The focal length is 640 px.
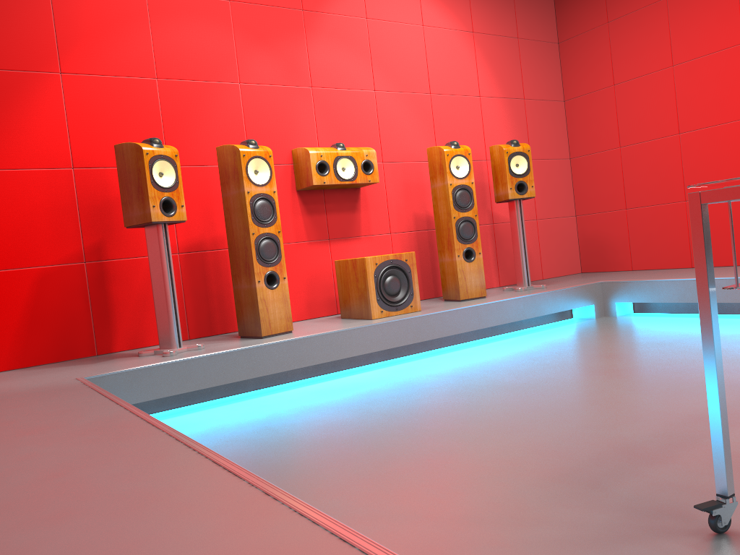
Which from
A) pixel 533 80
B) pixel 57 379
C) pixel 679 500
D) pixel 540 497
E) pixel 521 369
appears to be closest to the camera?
pixel 679 500

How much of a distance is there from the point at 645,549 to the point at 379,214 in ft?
11.1

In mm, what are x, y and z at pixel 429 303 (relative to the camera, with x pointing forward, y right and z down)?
(4283, 398, 176)

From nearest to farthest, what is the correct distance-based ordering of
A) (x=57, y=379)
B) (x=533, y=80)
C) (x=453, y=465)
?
(x=453, y=465)
(x=57, y=379)
(x=533, y=80)

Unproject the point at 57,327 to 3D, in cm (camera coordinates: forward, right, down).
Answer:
(332, -162, 26)

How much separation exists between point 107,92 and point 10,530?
2.96 meters

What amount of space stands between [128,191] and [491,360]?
2.02 metres

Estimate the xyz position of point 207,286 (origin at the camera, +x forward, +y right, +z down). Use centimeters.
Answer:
(376, -95, 5)

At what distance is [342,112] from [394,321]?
1597 millimetres

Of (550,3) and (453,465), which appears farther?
(550,3)

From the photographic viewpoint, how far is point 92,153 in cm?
344

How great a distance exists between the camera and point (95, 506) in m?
1.10

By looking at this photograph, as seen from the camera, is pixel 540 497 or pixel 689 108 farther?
pixel 689 108

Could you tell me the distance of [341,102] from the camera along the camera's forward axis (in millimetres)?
4308

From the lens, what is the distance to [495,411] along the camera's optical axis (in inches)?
92.7

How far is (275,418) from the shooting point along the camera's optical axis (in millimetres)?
2622

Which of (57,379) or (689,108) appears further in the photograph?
(689,108)

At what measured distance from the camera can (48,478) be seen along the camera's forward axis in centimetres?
129

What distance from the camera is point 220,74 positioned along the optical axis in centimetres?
384

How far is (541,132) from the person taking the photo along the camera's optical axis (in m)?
5.39

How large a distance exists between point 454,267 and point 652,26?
98.2 inches

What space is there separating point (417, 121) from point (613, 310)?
193cm

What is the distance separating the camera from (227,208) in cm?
344
